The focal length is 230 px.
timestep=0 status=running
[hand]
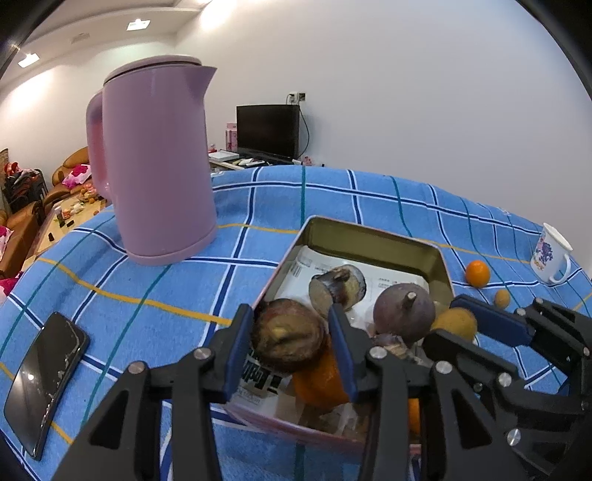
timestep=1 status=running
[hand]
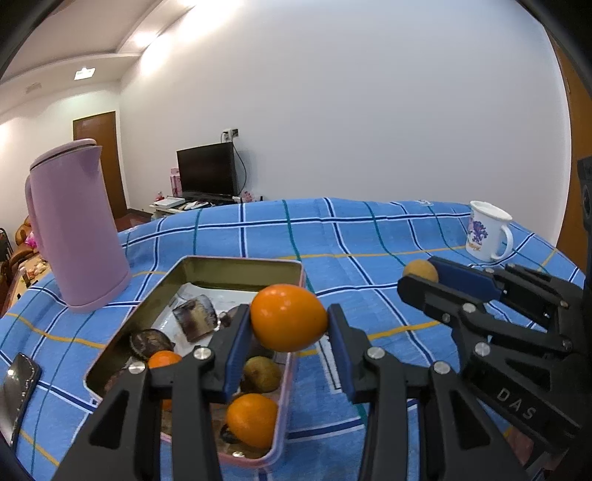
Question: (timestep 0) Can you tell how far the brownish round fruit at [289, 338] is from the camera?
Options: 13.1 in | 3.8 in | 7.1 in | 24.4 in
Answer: 3.8 in

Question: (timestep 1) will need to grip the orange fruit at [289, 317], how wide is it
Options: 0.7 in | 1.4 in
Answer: 1.4 in

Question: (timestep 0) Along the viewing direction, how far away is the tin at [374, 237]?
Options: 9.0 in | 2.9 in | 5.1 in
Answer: 9.0 in

